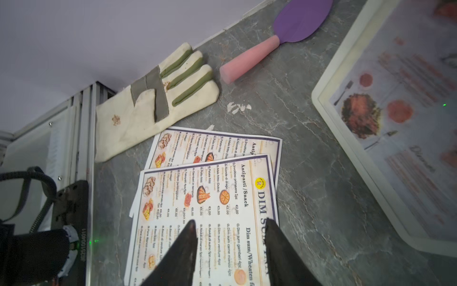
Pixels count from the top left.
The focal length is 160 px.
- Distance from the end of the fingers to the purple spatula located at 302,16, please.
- 28.6cm
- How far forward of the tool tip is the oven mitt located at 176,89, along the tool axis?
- 21.7cm
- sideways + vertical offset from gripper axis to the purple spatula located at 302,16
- right 10.6cm; up 13.4cm
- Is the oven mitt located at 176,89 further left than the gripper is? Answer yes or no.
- yes
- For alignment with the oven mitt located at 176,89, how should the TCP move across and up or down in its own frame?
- left 9.3cm; up 3.6cm
